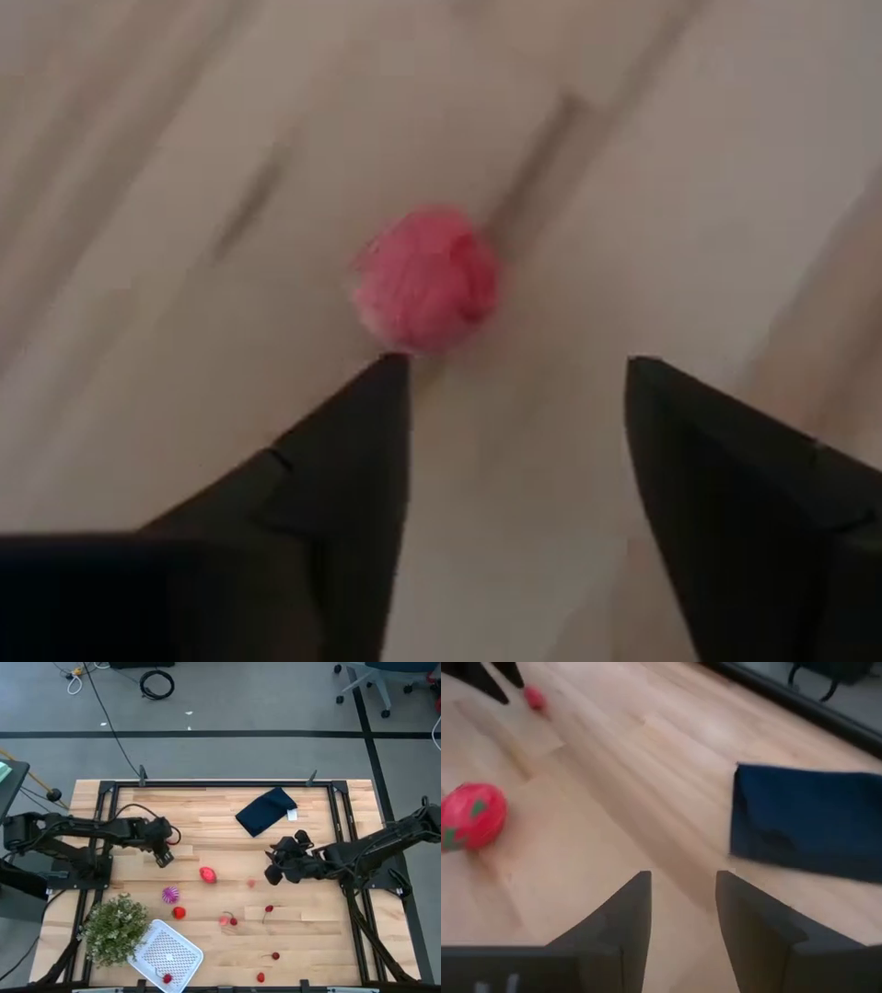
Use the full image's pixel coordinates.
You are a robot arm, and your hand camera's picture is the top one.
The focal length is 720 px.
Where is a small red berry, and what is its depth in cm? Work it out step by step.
Position in the image: (424, 279)
Endpoints: (375, 335), (478, 231)
Apparent span = √((478 - 375)² + (335 - 231)²) = 146 px
Actual span ≈ 2.6 cm
Depth = focal length · actual span / apparent span = 720 · 2.6 / 146 = 12.8 cm
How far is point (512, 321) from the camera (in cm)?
13.2
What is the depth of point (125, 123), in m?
0.138
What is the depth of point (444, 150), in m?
0.134
